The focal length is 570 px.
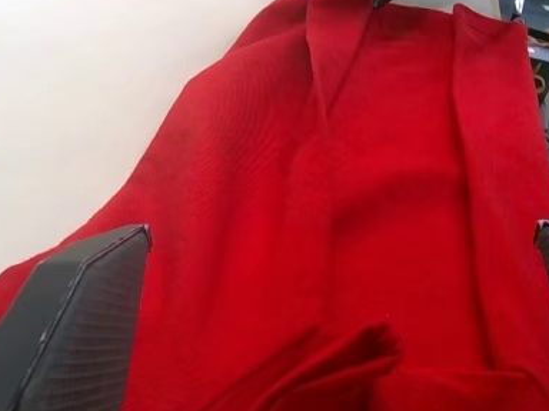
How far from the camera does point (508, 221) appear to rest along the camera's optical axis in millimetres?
221

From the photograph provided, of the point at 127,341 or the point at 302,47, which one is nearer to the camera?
the point at 127,341

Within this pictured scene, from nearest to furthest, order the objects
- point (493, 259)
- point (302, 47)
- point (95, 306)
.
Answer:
1. point (95, 306)
2. point (493, 259)
3. point (302, 47)

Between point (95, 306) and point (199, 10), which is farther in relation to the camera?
point (199, 10)

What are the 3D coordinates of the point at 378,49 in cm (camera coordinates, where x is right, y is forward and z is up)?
(5.8, 31.4, 8.8)

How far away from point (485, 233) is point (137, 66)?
191 millimetres

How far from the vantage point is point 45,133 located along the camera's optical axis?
24.6cm

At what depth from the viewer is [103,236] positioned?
9.2 centimetres

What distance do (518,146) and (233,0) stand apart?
207 millimetres

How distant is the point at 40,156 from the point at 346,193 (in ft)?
0.417

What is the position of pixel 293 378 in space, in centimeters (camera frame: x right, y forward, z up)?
(0.5, 14.1, -4.3)

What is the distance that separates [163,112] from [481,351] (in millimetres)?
174

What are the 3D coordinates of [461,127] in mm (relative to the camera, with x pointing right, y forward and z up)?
(85, 256, 36)

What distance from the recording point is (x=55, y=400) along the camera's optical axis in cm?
6.4

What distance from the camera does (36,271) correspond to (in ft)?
0.248

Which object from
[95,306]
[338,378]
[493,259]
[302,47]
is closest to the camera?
[95,306]

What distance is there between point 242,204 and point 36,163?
0.292 feet

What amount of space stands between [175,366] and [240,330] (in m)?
0.020

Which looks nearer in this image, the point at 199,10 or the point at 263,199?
the point at 263,199

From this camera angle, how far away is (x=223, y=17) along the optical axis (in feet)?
1.138

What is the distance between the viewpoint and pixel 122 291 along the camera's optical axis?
0.088 m

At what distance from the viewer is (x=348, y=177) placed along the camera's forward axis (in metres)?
0.224

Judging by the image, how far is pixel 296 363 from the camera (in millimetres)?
146
